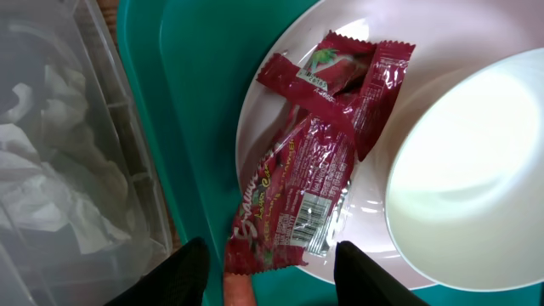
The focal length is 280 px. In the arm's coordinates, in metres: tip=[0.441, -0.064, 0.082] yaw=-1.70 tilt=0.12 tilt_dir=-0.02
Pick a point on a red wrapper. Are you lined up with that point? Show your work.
Red wrapper: pixel (304, 168)
Where the gripper would land: (272, 189)
Gap right in the image: about 0.016 m
Gap up in the image: about 0.006 m
Image right, in the arm's axes = (cos(yaw), sin(yaw)) = (cos(-1.70), sin(-1.70)) = (-0.129, -0.992)
Image up, in the arm's axes = (-sin(yaw), cos(yaw)) = (0.992, -0.129)
Move = gap right * image right + gap up * image up = 0.016 * (-0.129, -0.992) + 0.006 * (0.992, -0.129) = (0.004, -0.017) m
Target = tip + move = (0.441, -0.064) + (0.004, -0.017) = (0.445, -0.081) m
Length of the move = sqrt(0.004^2 + (-0.017)^2) = 0.017 m
Lined up (within 0.02 m)? 0.017 < 0.02, so yes
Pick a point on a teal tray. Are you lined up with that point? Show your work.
Teal tray: pixel (195, 42)
Where the gripper would land: (272, 189)
Gap right in the image: about -0.043 m
Gap up in the image: about 0.070 m
Image right, in the arm's axes = (cos(yaw), sin(yaw)) = (cos(-1.70), sin(-1.70)) = (-0.129, -0.992)
Image up, in the arm's axes = (-sin(yaw), cos(yaw)) = (0.992, -0.129)
Move = gap right * image right + gap up * image up = -0.043 * (-0.129, -0.992) + 0.070 * (0.992, -0.129) = (0.075, 0.034) m
Target = tip + move = (0.441, -0.064) + (0.075, 0.034) = (0.516, -0.030) m
Length of the move = sqrt(0.075^2 + 0.034^2) = 0.082 m
Lined up (within 0.02 m)? 0.082 >= 0.02, so no
